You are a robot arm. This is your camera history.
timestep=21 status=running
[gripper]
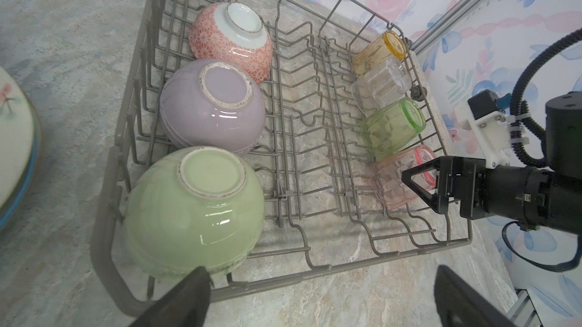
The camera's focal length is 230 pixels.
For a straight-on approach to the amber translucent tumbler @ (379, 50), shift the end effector 0.118 meters to the right and 0.045 meters up.
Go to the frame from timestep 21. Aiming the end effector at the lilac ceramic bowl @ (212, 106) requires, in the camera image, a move up.
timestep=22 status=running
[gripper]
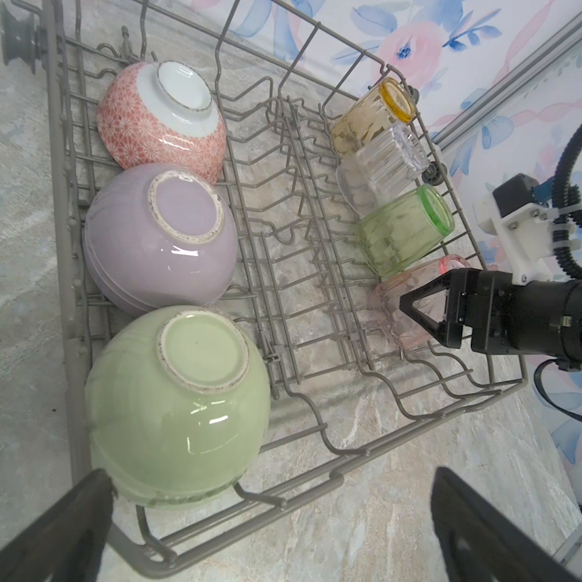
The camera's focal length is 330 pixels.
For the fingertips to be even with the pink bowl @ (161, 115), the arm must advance 0.230 meters.
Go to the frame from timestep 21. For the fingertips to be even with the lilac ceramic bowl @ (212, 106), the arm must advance 0.153 meters.
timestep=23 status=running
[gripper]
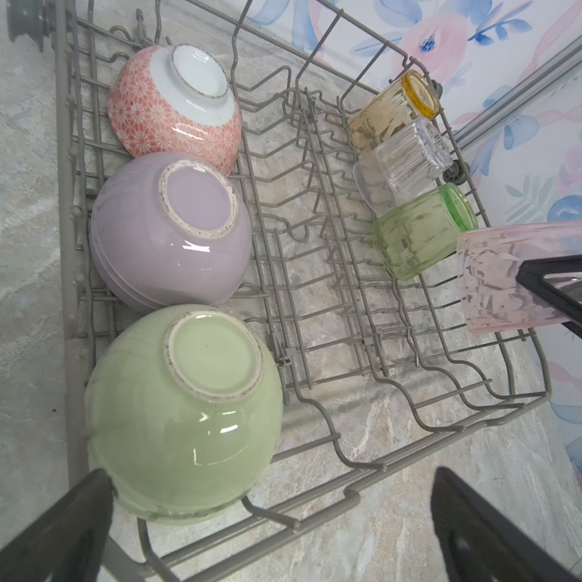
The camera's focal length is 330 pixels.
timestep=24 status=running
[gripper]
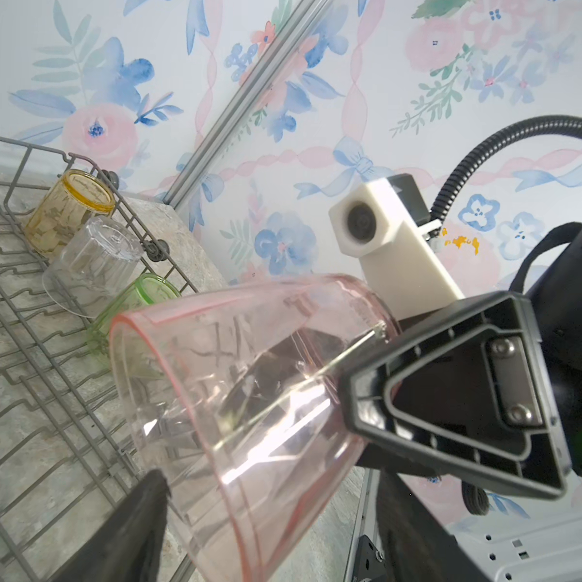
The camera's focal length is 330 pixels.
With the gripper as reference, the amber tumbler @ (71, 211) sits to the left.
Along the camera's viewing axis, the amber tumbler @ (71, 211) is 0.387 meters out.
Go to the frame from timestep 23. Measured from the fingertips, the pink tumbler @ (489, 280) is 0.245 meters away.
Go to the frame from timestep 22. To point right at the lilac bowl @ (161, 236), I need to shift 0.067 meters to the left and 0.029 meters up.
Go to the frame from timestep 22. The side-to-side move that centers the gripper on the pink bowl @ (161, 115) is 0.083 meters to the left.
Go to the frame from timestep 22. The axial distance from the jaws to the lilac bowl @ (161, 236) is 0.138 meters.
